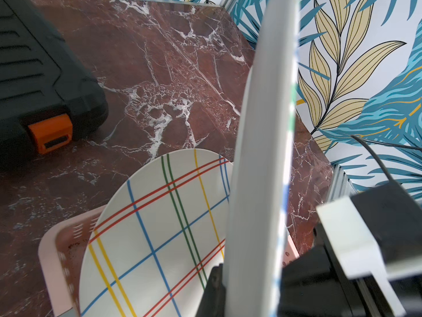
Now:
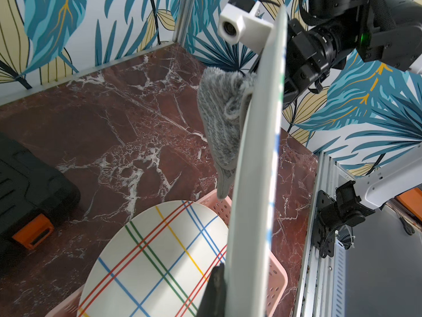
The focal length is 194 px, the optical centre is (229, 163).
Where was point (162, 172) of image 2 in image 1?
[190, 126]
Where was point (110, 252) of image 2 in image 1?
[138, 181]
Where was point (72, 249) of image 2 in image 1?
[84, 171]
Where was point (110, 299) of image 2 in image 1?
[126, 233]
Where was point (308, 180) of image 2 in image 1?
[322, 186]
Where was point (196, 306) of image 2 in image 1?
[205, 277]
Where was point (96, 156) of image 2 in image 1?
[127, 84]
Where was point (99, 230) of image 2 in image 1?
[117, 161]
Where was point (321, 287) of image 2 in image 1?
hidden
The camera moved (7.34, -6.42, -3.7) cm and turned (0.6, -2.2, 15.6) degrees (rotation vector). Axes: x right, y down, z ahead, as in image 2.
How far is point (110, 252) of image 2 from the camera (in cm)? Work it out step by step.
Match in image 1: (138, 181)
Lens distortion: small, but non-square pixels can throw off triangulation
Estimated depth ≈ 25.1 cm
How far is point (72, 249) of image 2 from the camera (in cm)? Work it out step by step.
Match in image 1: (84, 171)
Lens distortion: small, but non-square pixels can throw off triangulation
Estimated depth ≈ 31.1 cm
